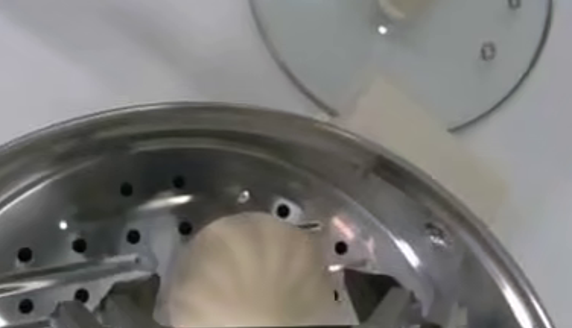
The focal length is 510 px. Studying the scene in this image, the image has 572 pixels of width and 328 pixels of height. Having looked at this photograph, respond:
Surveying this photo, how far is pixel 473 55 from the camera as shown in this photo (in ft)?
1.494

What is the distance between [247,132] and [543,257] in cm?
33.3

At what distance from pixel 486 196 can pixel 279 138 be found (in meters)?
0.250

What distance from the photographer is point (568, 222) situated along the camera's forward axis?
1.547 feet

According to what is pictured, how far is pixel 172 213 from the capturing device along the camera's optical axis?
0.262m

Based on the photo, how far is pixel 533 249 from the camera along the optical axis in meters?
0.457

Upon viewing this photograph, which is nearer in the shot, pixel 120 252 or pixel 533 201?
pixel 120 252

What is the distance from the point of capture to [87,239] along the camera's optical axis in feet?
0.833

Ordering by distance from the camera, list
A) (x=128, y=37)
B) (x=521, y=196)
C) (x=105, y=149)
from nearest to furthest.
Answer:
(x=105, y=149), (x=128, y=37), (x=521, y=196)

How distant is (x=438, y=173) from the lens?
1.390 feet

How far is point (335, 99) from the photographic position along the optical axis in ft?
1.359

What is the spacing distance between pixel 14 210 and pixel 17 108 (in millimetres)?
150

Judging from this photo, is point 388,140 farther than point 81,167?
Yes

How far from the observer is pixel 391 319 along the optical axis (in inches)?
6.56

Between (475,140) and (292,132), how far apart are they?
25.3 centimetres

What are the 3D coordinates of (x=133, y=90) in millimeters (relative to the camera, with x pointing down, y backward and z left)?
(-57, -380, 118)

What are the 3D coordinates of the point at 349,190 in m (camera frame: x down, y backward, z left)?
(0.014, -0.272, -0.033)

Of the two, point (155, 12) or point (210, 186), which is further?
point (155, 12)

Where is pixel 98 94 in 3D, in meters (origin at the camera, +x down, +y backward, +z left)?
(-0.053, -0.374, 0.143)

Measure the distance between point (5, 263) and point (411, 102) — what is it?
12.83 inches

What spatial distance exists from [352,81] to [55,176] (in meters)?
0.255

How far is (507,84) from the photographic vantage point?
1.521 ft

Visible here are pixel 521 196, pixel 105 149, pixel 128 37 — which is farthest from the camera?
pixel 521 196
